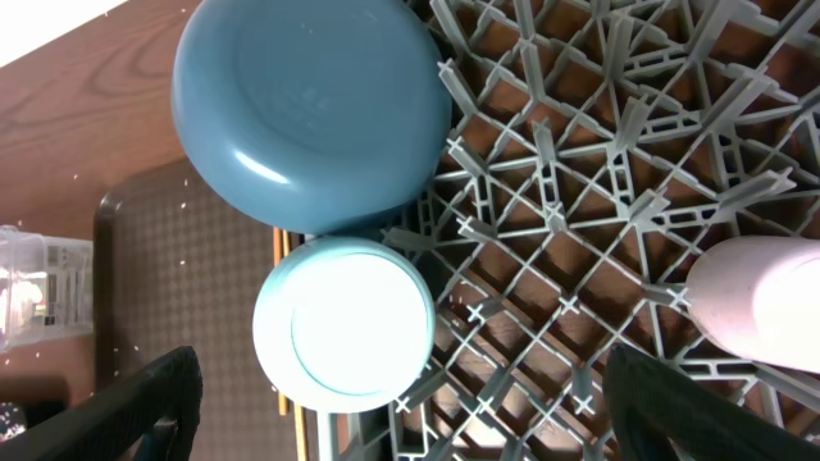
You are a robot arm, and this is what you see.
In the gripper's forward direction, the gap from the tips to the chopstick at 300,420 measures 0.20 metres.
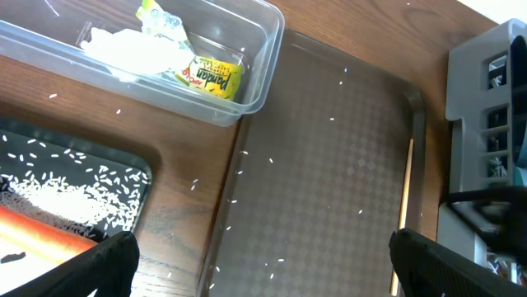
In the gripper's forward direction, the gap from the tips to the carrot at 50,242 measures 0.11 metres.
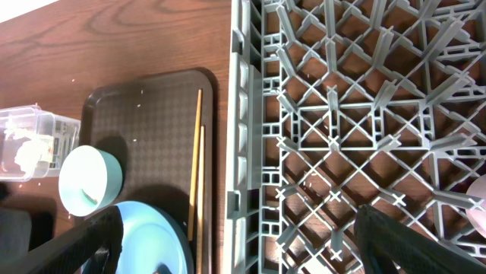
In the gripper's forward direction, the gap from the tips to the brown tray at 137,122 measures 0.35 metres.
